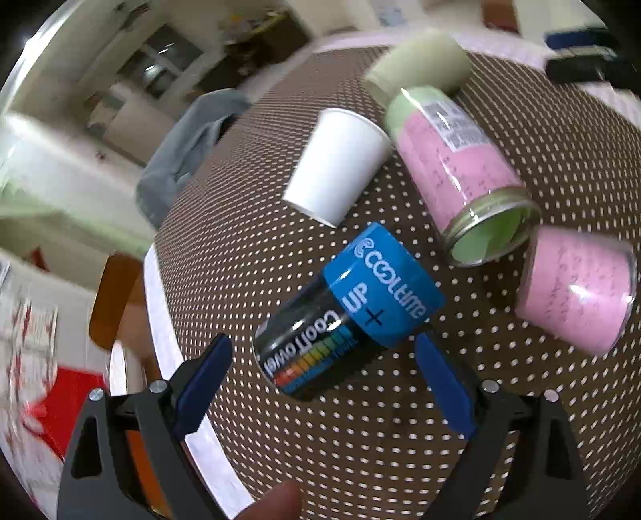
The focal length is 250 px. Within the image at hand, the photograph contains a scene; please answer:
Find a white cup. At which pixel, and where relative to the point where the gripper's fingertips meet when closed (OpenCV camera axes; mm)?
[337, 164], offset (12, -118, 53)

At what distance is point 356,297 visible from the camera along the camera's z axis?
12.7 cm

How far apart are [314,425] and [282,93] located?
560 millimetres

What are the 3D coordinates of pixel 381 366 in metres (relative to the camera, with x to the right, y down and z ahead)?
(0.044, 0.072, 0.167)

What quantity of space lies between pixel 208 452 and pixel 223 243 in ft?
0.936

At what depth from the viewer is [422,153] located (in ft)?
0.442

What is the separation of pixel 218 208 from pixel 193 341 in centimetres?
21.0

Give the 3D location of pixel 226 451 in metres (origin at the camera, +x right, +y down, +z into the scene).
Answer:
(-0.109, 0.209, 0.209)

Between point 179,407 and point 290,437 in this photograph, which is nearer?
point 179,407

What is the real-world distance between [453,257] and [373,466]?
16.1cm

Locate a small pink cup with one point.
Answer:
[577,288]

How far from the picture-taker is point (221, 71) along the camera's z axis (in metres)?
2.924

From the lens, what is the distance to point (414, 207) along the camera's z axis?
0.636ft

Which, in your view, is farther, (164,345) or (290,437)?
(164,345)

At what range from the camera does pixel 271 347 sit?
0.141 metres

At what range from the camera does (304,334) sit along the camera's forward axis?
135mm

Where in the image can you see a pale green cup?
(421,60)

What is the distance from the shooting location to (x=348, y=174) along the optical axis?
187mm

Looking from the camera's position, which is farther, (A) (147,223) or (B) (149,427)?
(A) (147,223)

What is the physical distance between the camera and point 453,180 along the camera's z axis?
117mm
